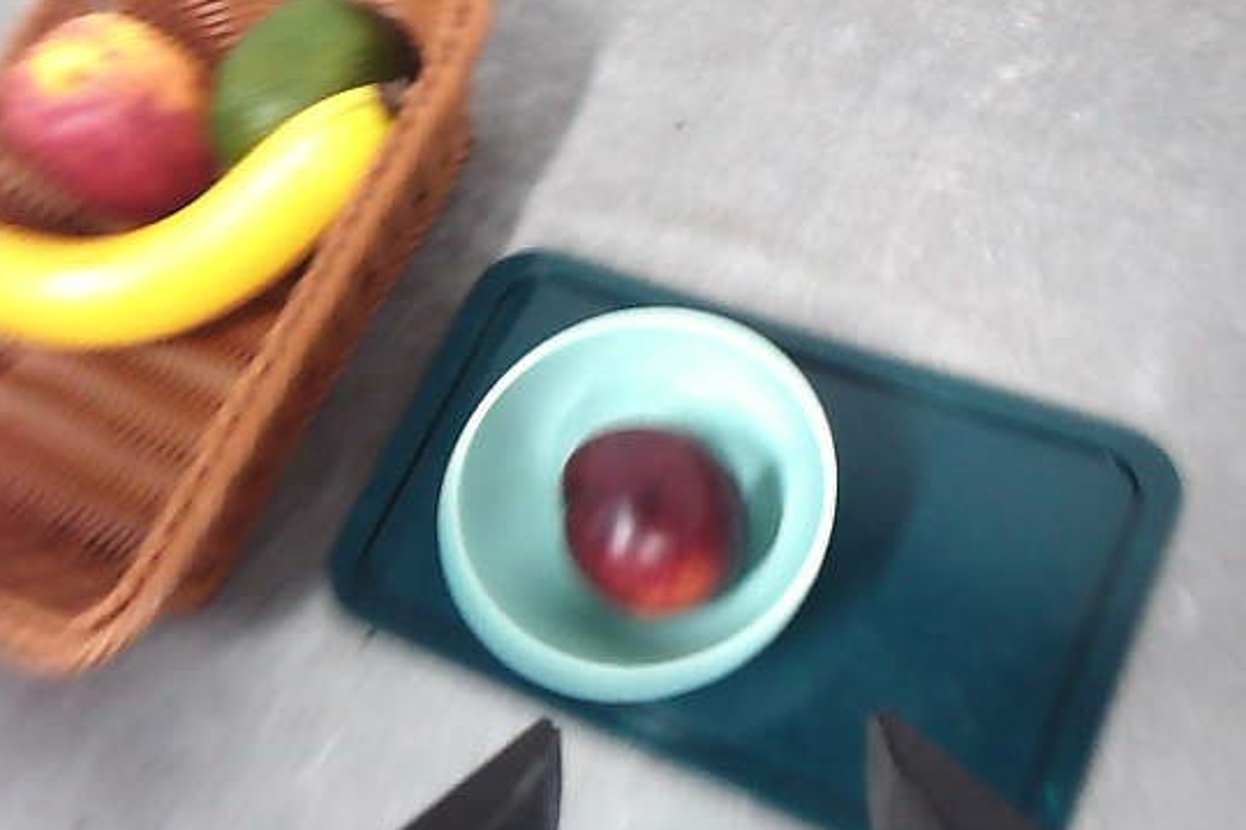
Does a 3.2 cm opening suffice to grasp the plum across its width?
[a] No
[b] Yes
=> [a] No
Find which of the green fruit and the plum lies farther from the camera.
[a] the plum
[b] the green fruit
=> [b] the green fruit
